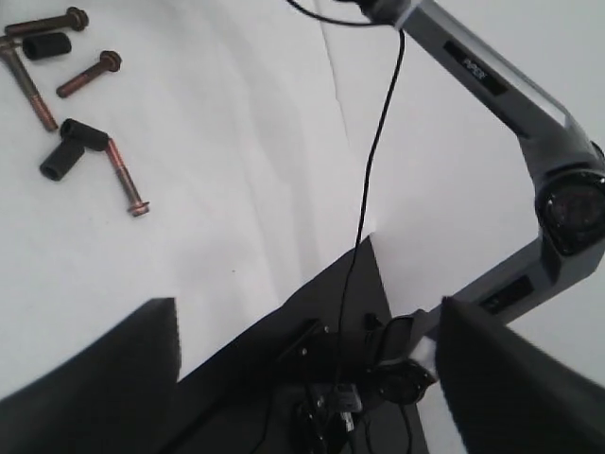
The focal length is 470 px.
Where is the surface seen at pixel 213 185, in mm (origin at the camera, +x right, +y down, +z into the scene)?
(-101, -24, 522)

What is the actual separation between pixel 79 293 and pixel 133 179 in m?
0.115

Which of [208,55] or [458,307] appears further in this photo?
[208,55]

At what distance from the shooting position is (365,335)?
1.880 ft

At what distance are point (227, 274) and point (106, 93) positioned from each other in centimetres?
21.9

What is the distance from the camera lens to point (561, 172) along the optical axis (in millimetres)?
390

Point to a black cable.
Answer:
(365, 188)

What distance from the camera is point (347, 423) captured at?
1.942 feet

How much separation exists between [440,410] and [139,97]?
0.740 m

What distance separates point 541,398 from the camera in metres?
0.073

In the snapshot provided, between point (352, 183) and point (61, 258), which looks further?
point (352, 183)

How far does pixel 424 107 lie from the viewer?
79.8 cm

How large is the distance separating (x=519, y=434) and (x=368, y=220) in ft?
2.615

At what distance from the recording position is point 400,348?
52.5 cm

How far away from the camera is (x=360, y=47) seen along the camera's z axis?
83.3 cm

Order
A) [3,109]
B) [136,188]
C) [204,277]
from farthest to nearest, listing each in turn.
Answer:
[204,277], [136,188], [3,109]

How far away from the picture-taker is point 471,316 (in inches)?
4.04

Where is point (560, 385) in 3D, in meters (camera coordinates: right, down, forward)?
(0.042, 0.029, 0.076)
